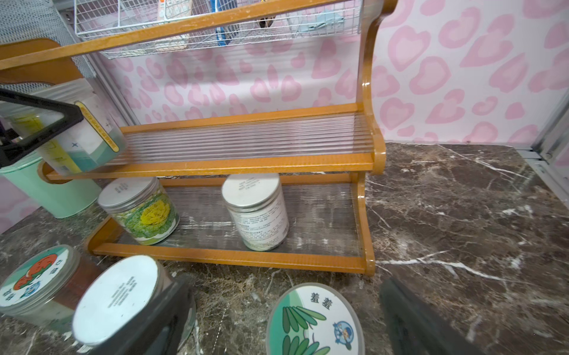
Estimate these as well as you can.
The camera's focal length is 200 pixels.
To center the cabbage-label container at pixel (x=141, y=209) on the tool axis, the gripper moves 23 cm left and 10 cm down.
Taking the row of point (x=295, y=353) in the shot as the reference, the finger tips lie above it.
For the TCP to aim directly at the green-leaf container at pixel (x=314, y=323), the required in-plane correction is 3 cm right and 10 cm down.
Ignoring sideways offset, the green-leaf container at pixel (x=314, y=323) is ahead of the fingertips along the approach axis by 4 cm.
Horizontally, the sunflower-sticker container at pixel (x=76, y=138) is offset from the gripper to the left.
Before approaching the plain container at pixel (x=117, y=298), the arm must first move 18 cm left and 12 cm down.
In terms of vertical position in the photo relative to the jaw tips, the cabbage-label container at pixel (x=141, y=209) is further up.
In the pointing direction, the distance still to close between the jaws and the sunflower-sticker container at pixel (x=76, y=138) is 15 cm.
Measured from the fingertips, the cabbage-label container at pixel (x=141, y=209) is 32 cm away.
